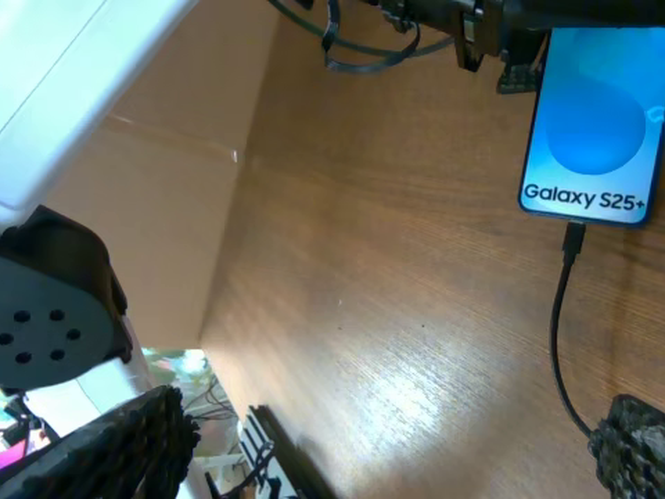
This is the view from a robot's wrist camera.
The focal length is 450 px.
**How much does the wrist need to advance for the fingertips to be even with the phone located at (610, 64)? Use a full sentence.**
The fingertips would draw even with the phone located at (610, 64) after a forward move of 23.3 cm.

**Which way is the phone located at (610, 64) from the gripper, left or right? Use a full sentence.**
Aligning the TCP with the phone located at (610, 64) requires a shift to the right.

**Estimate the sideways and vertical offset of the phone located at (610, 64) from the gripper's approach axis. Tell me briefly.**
It's 13.2 cm to the right and 6.0 cm up.

